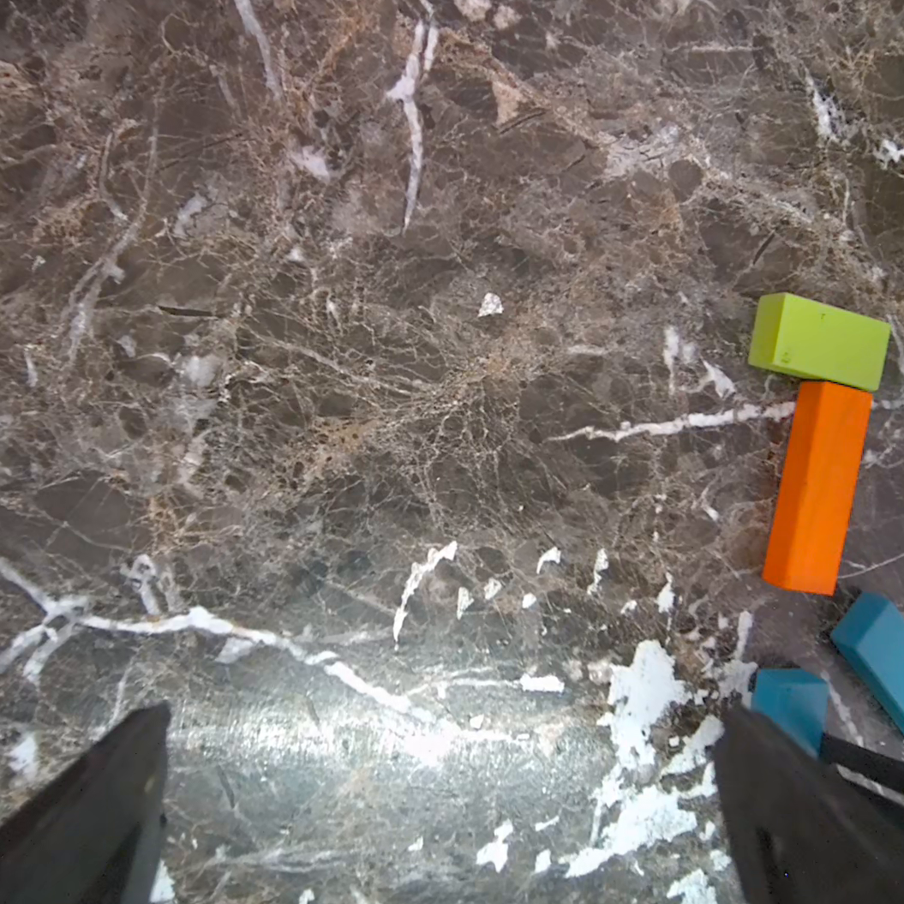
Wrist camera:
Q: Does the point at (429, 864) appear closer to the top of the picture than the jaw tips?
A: no
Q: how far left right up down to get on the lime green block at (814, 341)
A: right: 6.4 inches and up: 0.1 inches
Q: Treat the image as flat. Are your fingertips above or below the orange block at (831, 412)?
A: below
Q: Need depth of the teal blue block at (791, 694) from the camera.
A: 10.3 inches
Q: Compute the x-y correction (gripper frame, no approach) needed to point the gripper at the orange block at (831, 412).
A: right: 6.8 inches and down: 1.0 inches
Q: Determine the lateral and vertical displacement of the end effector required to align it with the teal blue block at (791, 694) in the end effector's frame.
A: right: 6.2 inches and down: 5.3 inches
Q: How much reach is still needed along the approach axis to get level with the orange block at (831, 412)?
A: 6.7 inches
